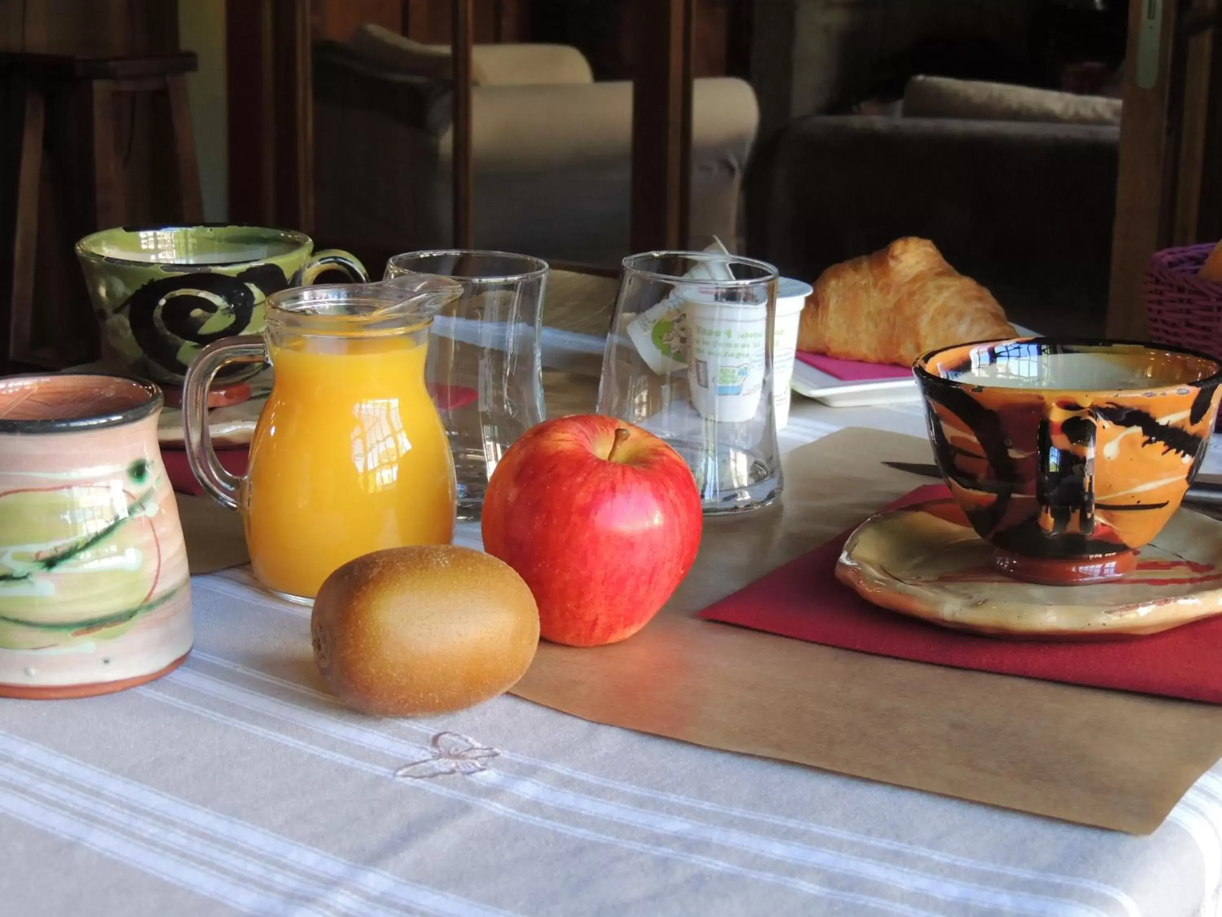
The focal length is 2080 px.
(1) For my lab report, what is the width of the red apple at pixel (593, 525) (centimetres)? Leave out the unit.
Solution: 8.2
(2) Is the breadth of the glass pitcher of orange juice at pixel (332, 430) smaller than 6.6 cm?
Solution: no
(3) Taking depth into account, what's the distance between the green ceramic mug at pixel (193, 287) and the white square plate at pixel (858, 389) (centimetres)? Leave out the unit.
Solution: 36.3
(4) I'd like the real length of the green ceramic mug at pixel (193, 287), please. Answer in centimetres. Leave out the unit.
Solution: 12.4
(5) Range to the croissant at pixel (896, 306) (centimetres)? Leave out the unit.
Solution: 116.1
